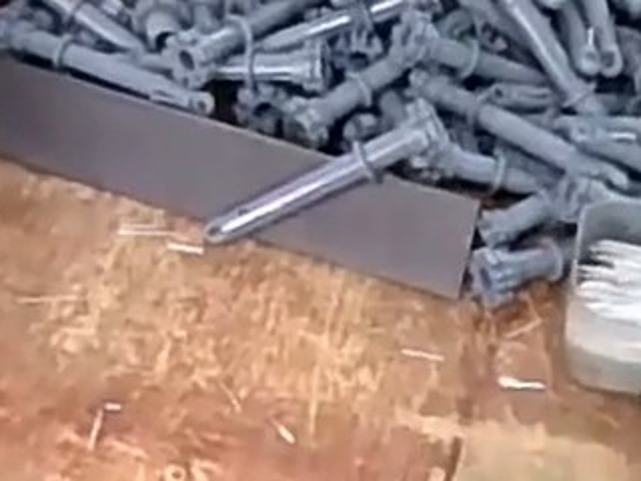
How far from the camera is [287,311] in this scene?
0.477 metres

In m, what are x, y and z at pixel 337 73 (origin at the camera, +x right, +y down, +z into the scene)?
(0.007, -0.067, 0.529)

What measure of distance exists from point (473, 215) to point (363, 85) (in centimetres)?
7.5

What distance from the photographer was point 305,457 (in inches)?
17.06

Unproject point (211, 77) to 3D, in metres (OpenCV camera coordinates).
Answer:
(-0.042, -0.063, 0.512)

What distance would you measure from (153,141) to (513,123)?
0.140 m

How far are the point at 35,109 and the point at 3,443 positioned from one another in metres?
0.152

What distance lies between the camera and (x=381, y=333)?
0.471 meters

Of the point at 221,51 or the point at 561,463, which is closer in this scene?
the point at 561,463

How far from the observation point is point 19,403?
17.45 inches

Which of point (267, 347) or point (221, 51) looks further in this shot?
point (221, 51)

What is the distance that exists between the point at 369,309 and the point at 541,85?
0.120 m

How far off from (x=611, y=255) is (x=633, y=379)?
56 millimetres

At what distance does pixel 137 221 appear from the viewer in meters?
0.508

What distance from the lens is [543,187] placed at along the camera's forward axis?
1.637 feet

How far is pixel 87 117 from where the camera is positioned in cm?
52.7

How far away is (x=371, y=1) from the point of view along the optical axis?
530 millimetres

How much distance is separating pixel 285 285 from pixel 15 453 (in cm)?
11.3

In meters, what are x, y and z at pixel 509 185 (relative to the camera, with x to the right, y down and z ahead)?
(0.072, -0.021, 0.501)

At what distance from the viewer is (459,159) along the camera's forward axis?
19.55 inches
